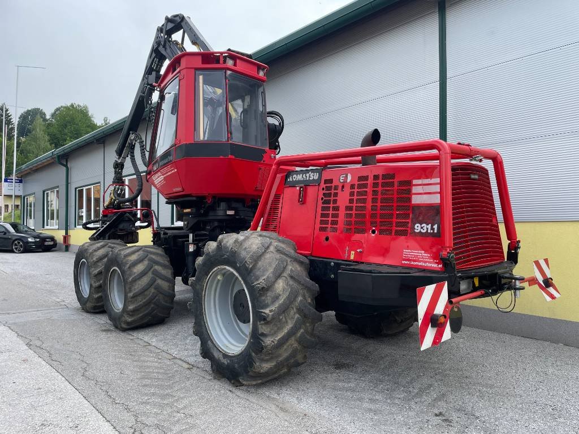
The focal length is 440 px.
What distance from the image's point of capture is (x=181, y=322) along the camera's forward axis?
586 centimetres

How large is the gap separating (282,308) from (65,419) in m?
1.66

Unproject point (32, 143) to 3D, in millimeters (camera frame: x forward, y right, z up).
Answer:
(61906, -36171, 10306)

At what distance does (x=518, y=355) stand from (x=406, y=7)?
17.2 ft

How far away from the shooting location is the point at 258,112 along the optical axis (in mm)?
5633

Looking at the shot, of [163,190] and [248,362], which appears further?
[163,190]

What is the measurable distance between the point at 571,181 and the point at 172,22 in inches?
240

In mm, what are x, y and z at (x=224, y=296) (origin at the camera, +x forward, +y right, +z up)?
(4086, -607, -738)

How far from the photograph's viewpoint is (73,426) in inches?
114

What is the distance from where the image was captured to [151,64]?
24.2ft

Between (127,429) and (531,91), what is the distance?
563 cm

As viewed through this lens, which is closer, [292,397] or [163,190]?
[292,397]

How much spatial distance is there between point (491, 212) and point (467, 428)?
66.9 inches

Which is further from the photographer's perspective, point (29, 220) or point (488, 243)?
point (29, 220)

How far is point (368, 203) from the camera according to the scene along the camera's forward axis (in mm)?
3566

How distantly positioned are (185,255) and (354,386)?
3289 mm

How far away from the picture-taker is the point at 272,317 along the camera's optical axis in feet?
10.8

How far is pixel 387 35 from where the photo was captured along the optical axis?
7.12m

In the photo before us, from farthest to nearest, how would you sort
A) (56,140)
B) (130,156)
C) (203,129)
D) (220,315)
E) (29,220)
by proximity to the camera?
(56,140) → (29,220) → (130,156) → (203,129) → (220,315)

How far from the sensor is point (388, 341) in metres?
4.93

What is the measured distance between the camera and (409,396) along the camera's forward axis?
3.45 metres

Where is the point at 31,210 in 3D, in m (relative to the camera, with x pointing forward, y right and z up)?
(28.64, -16.77, 0.42)

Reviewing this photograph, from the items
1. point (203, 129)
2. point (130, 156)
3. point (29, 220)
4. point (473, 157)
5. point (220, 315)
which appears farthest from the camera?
point (29, 220)
